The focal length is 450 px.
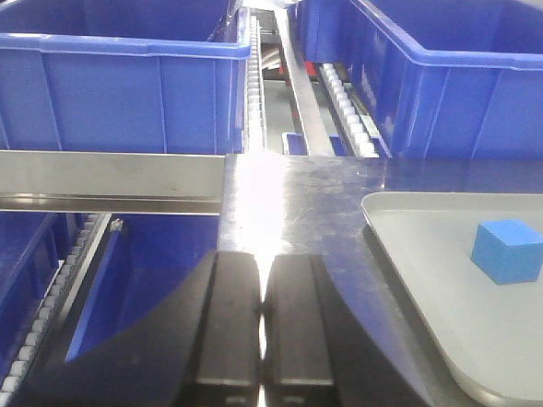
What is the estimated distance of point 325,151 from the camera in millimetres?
617

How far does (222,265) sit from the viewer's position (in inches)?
4.38

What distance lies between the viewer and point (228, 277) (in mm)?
106

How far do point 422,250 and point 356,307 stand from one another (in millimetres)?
103

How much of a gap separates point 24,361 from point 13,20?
0.70 m

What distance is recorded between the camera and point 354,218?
0.45m

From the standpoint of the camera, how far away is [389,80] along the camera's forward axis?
642mm

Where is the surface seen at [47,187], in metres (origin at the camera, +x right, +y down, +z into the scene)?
(-0.302, -0.022, 0.611)

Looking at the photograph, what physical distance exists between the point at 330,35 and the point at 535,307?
762mm

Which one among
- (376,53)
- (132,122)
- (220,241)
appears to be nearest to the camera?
(220,241)

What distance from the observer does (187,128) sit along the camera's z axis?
575mm

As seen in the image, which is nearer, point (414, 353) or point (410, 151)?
point (414, 353)

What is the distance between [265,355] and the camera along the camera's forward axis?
0.279ft

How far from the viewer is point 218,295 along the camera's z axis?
99mm

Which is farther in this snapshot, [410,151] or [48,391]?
[410,151]

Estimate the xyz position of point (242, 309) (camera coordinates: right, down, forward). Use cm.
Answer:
(-0.6, 2.2, 9.5)

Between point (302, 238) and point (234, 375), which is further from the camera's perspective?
point (302, 238)

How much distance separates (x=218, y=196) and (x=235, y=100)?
14.2 cm

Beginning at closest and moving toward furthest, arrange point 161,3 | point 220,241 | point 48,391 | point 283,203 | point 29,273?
point 48,391 < point 220,241 < point 283,203 < point 161,3 < point 29,273

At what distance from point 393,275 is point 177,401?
12.69 inches

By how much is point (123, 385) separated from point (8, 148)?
602 millimetres

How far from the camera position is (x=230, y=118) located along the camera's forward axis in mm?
576

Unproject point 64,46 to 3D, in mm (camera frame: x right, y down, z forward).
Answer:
(-227, -172, 489)
